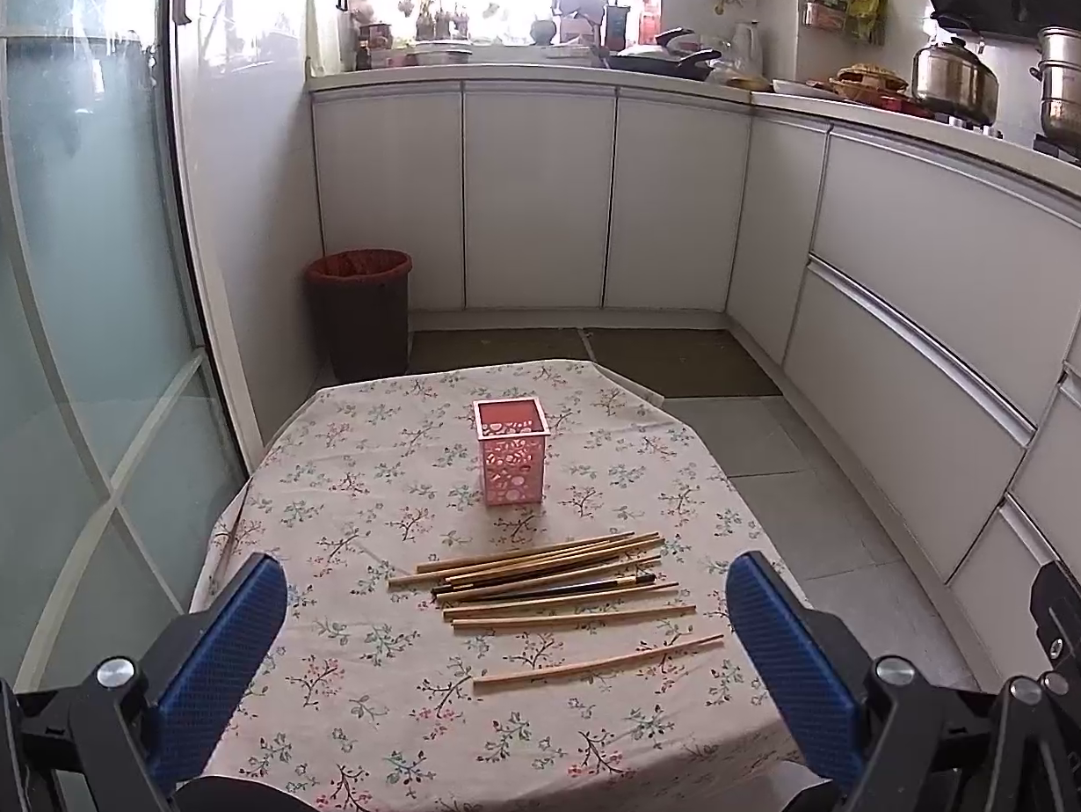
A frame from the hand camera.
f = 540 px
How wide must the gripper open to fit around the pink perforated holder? 7.1 centimeters.
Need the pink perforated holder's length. 12.3 centimeters.
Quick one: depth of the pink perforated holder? 58.9 centimeters.
